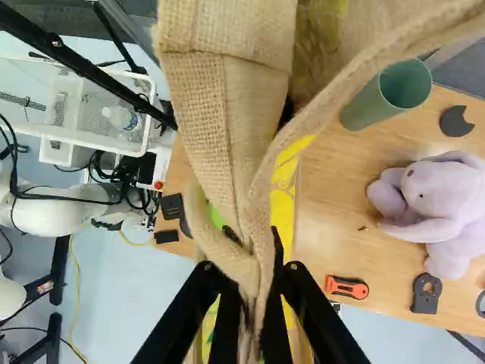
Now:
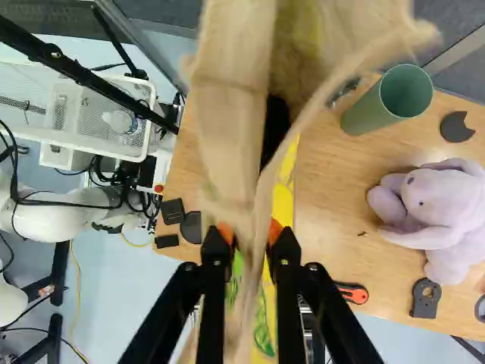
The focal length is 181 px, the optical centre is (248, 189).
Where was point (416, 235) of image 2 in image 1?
[416, 228]
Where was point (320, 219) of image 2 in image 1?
[320, 214]
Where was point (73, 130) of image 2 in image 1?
[73, 125]
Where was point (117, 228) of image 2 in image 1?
[117, 225]
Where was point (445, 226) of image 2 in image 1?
[445, 218]
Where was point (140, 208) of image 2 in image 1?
[140, 205]
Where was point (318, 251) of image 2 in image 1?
[318, 246]
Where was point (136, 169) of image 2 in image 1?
[135, 166]
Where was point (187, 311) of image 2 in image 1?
on the gripper
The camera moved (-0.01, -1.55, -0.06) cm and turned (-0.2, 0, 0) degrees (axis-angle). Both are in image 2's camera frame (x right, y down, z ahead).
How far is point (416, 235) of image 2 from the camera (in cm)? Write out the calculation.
Match in image 1: (416, 228)
Lens distortion: small
Corrected for the turn = (416, 228) rotated by (0.2, 0, 0) degrees = (416, 227)
Shift in y = 227 - 235 = -8 px, too small to triangulate
Depth: about 33.8 cm
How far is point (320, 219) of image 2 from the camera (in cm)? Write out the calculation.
Match in image 1: (320, 214)
Lens distortion: small
Corrected for the turn = (320, 214) rotated by (0.2, 0, 0) degrees = (320, 213)
Shift in y = 213 - 219 = -6 px, too small to triangulate
Depth: about 48.3 cm
